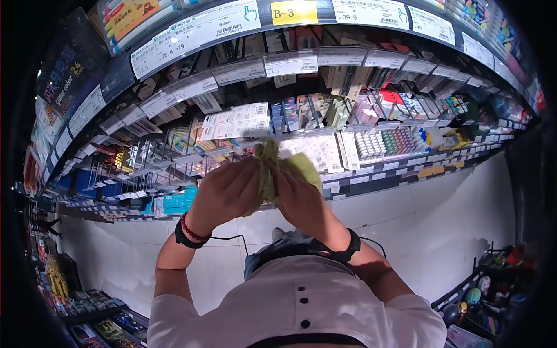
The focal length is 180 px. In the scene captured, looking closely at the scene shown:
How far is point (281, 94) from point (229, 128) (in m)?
0.21

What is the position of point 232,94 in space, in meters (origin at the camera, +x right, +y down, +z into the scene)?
(-0.206, -0.322, 0.644)

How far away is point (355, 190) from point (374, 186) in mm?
167

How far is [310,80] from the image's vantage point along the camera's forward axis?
2.013 feet

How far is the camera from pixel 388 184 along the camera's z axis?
3.954ft

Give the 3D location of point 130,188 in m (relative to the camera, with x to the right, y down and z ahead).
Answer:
(-0.914, 0.084, 0.763)

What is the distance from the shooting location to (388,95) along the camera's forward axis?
1.702 ft

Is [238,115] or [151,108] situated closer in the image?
[151,108]

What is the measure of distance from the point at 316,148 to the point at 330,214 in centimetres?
47.7

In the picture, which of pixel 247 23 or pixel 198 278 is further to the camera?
pixel 198 278

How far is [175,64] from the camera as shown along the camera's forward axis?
0.33 meters

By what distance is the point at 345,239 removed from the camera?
28.8 centimetres

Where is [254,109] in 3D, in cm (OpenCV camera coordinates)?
(-8.4, -18.5, 48.5)

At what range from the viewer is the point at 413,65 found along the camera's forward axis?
221 mm

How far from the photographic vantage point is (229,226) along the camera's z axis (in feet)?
4.56

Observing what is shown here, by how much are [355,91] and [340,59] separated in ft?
0.78

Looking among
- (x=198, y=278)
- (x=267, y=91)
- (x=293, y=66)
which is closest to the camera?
(x=293, y=66)

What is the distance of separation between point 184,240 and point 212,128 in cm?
35.2

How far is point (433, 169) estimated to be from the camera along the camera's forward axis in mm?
1183

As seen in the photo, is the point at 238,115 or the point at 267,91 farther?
the point at 267,91

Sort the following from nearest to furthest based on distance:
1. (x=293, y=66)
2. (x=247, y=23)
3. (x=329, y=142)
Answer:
(x=247, y=23), (x=293, y=66), (x=329, y=142)

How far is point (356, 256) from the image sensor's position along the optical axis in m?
0.30

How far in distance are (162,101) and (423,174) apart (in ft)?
5.54
